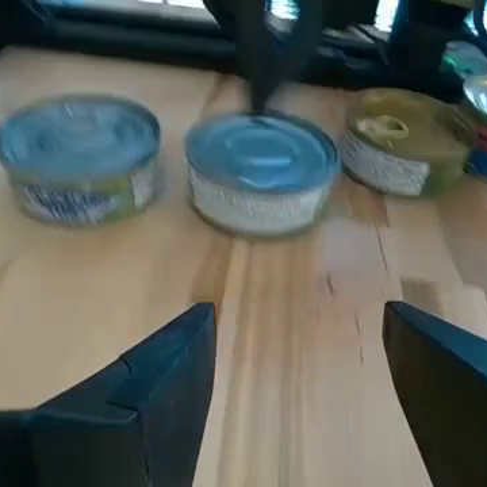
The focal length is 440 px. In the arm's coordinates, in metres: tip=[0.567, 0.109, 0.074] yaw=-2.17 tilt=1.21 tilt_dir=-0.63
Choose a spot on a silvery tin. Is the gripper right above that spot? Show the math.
Silvery tin: pixel (260, 135)
Spot straight below the gripper: (274, 452)
Error right in the image ~ -0.011 m
Error up in the image ~ 0.165 m
Image right, in the arm's axes = (cos(yaw), sin(yaw)) = (cos(-2.17), sin(-2.17)) = (-0.564, -0.826)
Image up, in the arm's axes = (-sin(yaw), cos(yaw)) = (0.826, -0.564)
Move = error right * image right + error up * image up = -0.011 * (-0.564, -0.826) + 0.165 * (0.826, -0.564) = (0.142, -0.084) m
Goal = tip + move = (0.567, 0.109) + (0.142, -0.084) = (0.709, 0.025) m
Length of the move = sqrt(0.142**2 + (-0.084)**2) = 0.165 m
Lined up (within 0.02 m)? 0.165 >= 0.02, so no
